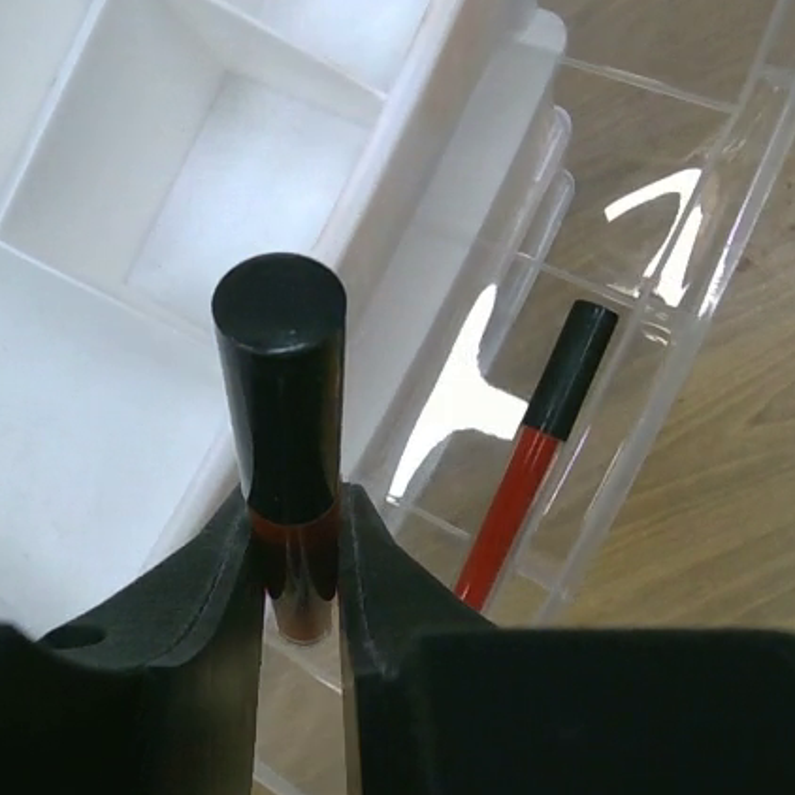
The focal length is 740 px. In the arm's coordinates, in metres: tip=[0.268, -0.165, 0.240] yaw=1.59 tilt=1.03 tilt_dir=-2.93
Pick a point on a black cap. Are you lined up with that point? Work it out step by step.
Black cap: pixel (279, 306)
Going straight down, the gripper lands at: (466, 496)
Offset right in the image ≈ 0.021 m (measured in the arm's xy plane; from this camera angle, the point appears left of the landing spot)
Offset up in the image ≈ 0.022 m
Image right, in the arm's axes = (cos(yaw), sin(yaw)) = (cos(1.59), sin(1.59)) = (-0.019, 1.000)
Image up, in the arm's axes = (-sin(yaw), cos(yaw)) = (-1.000, -0.019)
Move = offset right × image right + offset up × image up = 0.021 × (-0.019, 1.000) + 0.022 × (-1.000, -0.019) = (-0.022, 0.021) m
New position = tip + move = (0.268, -0.165) + (-0.022, 0.021) = (0.246, -0.144) m
Distance to move = √((-0.022)² + 0.021²) = 0.030 m
Lined up (within 0.02 m)? 0.030 ≥ 0.02, so no
